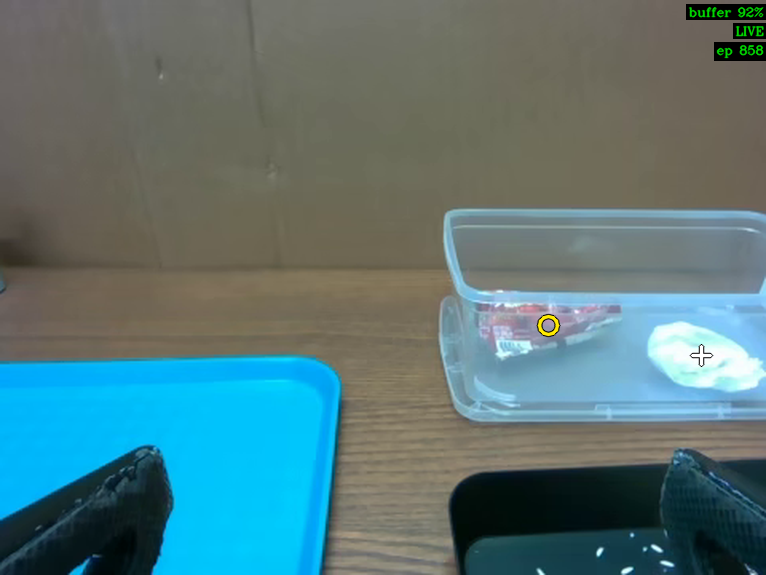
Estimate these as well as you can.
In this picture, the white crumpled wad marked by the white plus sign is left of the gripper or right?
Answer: right
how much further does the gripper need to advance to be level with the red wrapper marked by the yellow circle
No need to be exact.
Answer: 0.24 metres
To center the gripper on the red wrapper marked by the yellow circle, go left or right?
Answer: right
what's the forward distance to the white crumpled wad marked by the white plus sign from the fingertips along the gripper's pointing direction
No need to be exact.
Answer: 0.25 metres
